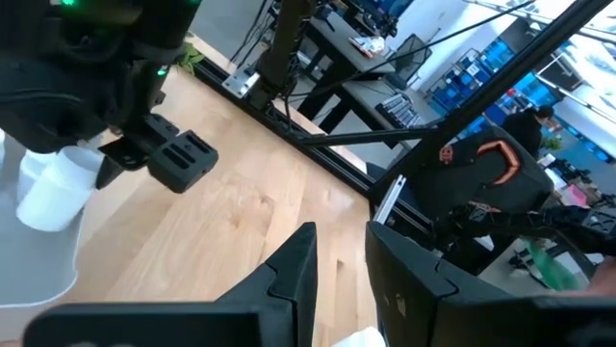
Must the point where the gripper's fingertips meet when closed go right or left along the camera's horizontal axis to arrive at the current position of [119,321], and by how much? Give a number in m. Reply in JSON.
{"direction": "left", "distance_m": 0.032}

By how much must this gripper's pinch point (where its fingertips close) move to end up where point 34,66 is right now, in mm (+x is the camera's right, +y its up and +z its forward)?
(-150, 75, 47)

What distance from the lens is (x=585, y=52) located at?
165.42 inches

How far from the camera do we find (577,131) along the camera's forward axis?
4.267m

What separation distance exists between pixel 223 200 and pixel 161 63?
0.957 feet

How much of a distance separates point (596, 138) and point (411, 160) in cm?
496.5

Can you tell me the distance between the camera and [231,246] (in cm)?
42.4

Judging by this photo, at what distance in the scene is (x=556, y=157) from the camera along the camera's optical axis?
4.355 m

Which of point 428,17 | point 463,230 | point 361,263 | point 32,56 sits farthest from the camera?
point 428,17

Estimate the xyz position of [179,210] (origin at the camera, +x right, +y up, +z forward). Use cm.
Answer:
(-17.3, -4.5, 40.9)

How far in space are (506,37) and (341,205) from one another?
525.3cm

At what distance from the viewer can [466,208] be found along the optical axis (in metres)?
0.792

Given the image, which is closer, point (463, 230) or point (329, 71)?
point (463, 230)

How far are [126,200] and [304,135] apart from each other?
420mm

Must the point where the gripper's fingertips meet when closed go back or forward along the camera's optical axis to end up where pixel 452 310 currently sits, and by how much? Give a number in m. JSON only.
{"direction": "back", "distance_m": 0.057}

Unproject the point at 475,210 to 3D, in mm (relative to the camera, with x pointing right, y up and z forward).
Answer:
(411, -84, 770)

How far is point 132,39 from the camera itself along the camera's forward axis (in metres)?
0.184

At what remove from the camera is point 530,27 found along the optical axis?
437.3cm

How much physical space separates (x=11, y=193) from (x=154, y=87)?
0.213m

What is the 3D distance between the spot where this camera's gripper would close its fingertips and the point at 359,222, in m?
0.579

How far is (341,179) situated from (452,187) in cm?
110.4

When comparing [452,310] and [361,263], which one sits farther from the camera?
[361,263]

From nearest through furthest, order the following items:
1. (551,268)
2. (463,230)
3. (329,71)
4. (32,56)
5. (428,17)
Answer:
(32,56)
(463,230)
(329,71)
(551,268)
(428,17)

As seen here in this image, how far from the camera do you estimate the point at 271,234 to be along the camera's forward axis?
487 mm

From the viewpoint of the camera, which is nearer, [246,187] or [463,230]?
[246,187]

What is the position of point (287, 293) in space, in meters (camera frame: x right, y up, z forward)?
(-0.005, -0.023, 0.060)

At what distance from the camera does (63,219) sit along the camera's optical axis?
0.268 m
